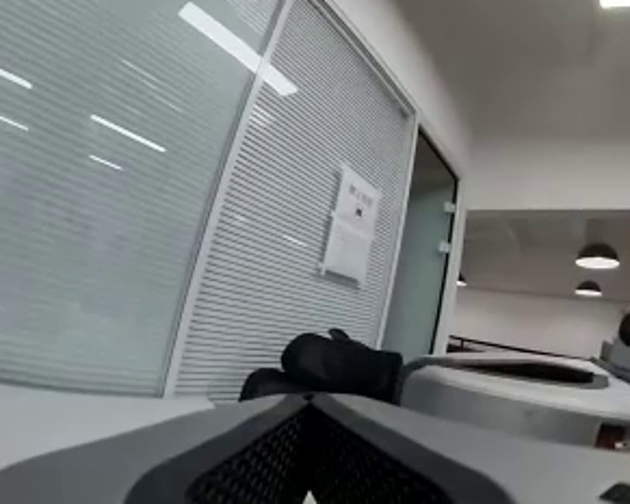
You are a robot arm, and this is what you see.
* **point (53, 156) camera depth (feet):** 2.1
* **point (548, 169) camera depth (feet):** 7.5
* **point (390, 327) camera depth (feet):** 8.2
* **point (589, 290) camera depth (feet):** 13.7
